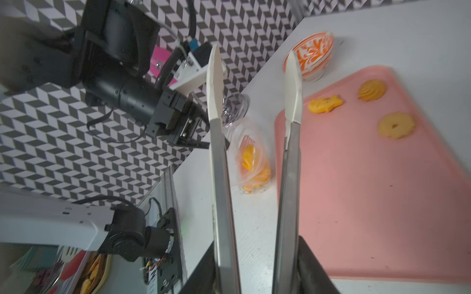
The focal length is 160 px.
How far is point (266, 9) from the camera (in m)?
0.567
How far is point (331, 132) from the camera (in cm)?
29.2
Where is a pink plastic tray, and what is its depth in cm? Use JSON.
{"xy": [385, 211], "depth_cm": 19.8}
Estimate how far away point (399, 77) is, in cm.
27.3
